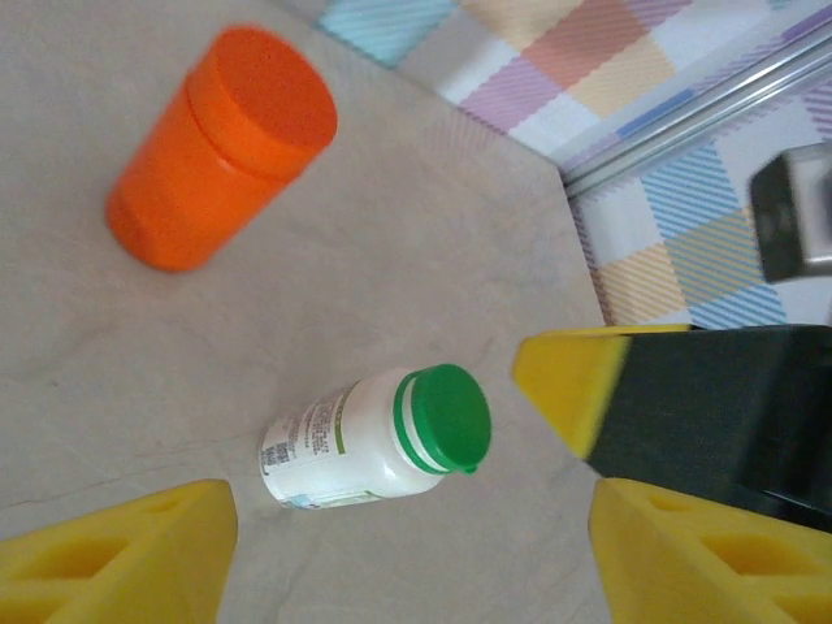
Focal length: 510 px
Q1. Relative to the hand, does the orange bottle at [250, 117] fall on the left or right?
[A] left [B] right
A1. A

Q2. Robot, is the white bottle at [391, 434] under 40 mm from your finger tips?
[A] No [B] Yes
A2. A

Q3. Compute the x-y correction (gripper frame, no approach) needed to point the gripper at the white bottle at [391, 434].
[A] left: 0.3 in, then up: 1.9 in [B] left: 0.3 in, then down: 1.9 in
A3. B

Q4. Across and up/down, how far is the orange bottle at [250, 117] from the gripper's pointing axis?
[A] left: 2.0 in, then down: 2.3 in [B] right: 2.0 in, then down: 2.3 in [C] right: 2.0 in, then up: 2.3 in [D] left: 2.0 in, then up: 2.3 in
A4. D

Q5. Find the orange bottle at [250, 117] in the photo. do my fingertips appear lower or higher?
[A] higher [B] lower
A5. B

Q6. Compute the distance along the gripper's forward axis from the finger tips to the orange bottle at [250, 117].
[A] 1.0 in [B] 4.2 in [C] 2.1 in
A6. B

